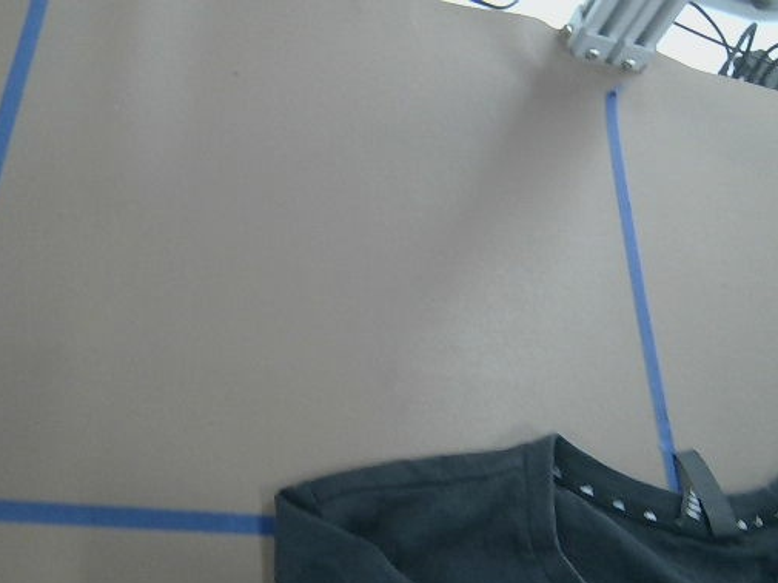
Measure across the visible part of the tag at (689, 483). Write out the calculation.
True span: about 5.2 cm
Edge pixels: (674, 454), (715, 535)
Apparent span = sqrt((715 - 674)^2 + (535 - 454)^2) = 91 px
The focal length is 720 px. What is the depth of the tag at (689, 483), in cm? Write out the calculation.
Distance from the camera = focal length * true span / apparent span = 720 * 5.2 / 91 = 41.1 cm
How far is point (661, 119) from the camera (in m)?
0.564
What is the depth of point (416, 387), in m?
0.409
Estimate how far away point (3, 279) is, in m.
0.364
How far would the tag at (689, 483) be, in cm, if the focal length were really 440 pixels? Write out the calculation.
Distance from the camera = focal length * true span / apparent span = 440 * 5.2 / 91 = 25.1 cm
